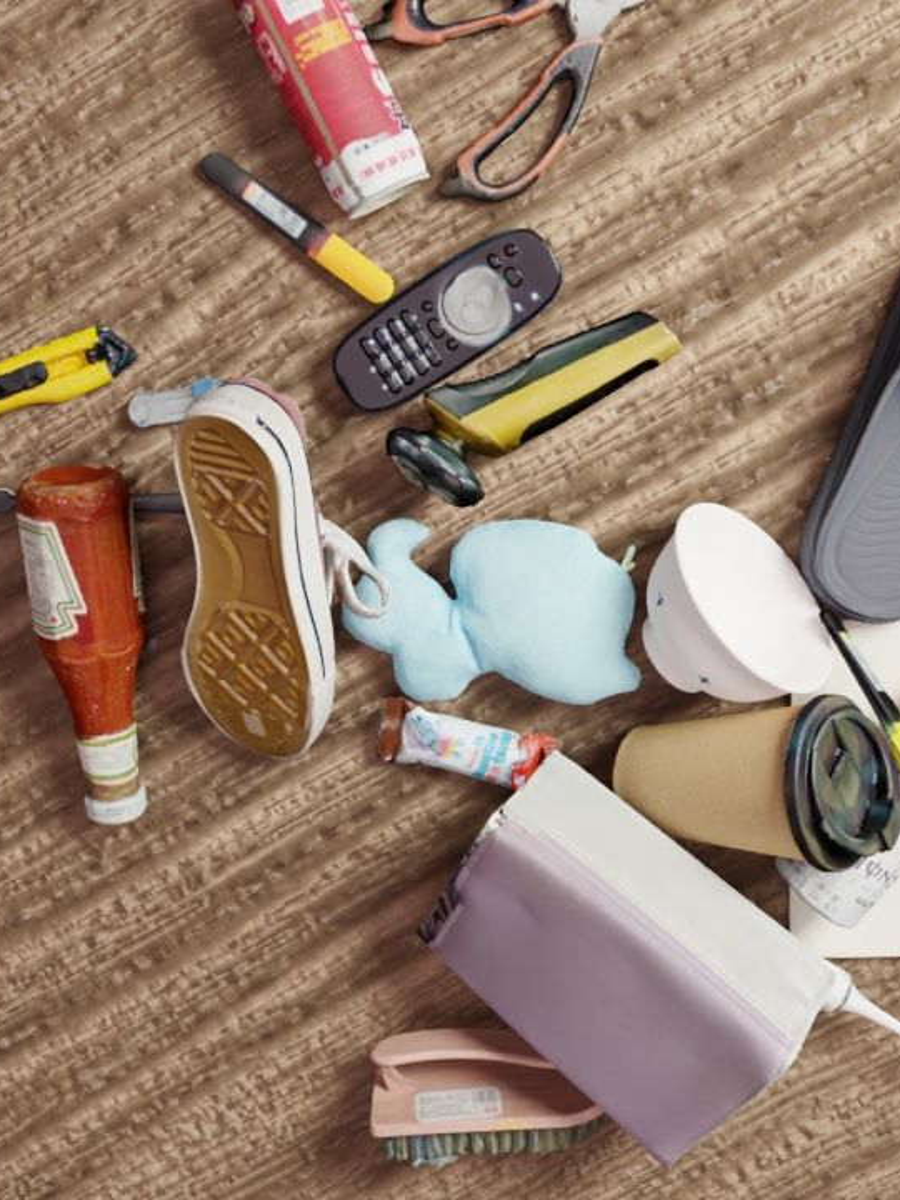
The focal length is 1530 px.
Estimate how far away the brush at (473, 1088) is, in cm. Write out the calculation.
Opposite edges: (374, 1137), (600, 1107)
True size across the line of sight: about 13.5 cm
Apparent size = sqrt((600 - 374)^2 + (1137 - 1107)^2) = 228 px
Depth = focal length * true size / apparent size = 1530 * 13.5 / 228 = 90.6 cm
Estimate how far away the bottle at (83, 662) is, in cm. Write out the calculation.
Opposite edges: (69, 465), (110, 825)
True size across the line of sight: about 20.3 cm
Apparent size = sqrt((110 - 69)^2 + (825 - 465)^2) = 362 px
Depth = focal length * true size / apparent size = 1530 * 20.3 / 362 = 85.8 cm
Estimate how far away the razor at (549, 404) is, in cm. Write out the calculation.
Opposite edges: (414, 484), (644, 311)
True size across the line of sight: about 15.6 cm
Apparent size = sqrt((644 - 414)^2 + (484 - 311)^2) = 288 px
Depth = focal length * true size / apparent size = 1530 * 15.6 / 288 = 82.9 cm
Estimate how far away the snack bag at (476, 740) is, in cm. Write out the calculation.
Opposite edges: (384, 709), (556, 747)
True size across the line of sight: about 10.2 cm
Apparent size = sqrt((556 - 384)^2 + (747 - 709)^2) = 176 px
Depth = focal length * true size / apparent size = 1530 * 10.2 / 176 = 88.7 cm
